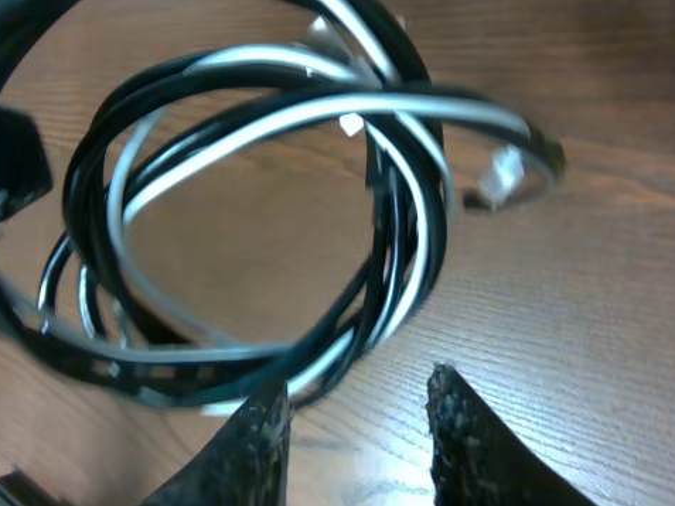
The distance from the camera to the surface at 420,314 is 28.7 cm.
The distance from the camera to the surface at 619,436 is 22.9 cm.
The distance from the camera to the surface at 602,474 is 23.2 cm.
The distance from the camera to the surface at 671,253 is 21.9 cm.
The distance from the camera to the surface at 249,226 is 36.6 cm.
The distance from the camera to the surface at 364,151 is 31.3 cm.
